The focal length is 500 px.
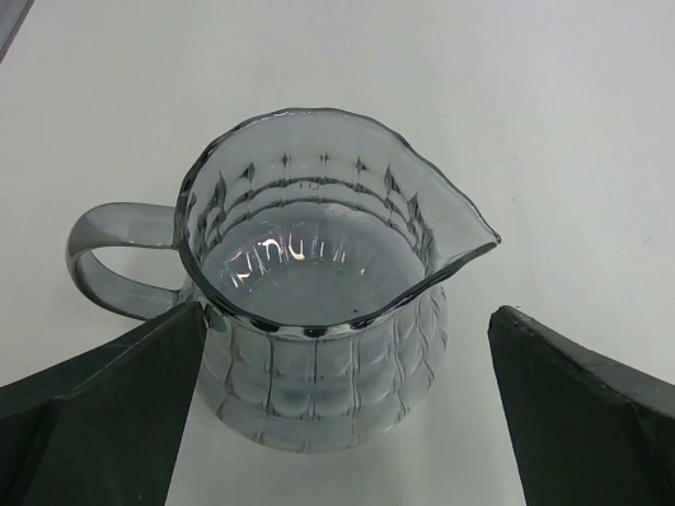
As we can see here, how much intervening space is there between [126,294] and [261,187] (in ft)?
0.197

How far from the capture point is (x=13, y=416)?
6.8 cm

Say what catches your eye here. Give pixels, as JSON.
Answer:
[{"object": "clear grey ribbed glass jug", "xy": [309, 280]}]

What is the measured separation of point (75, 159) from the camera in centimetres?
26.4

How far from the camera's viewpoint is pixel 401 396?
0.193m

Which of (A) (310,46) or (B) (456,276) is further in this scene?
(A) (310,46)

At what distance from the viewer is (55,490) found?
7.6 cm

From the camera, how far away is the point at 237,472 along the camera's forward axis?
7.49 inches

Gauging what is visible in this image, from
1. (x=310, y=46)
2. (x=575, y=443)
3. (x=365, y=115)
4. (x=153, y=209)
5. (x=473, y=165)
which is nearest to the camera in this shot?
(x=575, y=443)

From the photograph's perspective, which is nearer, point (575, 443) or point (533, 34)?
point (575, 443)

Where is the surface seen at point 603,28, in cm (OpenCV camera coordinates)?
(18.1, -15.3, 33.4)

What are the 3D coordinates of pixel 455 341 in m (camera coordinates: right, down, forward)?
(0.053, 0.039, 0.220)

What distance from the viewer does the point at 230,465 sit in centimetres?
19.1

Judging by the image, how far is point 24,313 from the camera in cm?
22.0

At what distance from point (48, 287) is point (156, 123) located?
0.107 metres

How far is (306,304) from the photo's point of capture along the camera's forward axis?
21.6 centimetres

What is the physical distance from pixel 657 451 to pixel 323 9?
0.333m

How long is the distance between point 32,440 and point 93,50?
30.2 centimetres
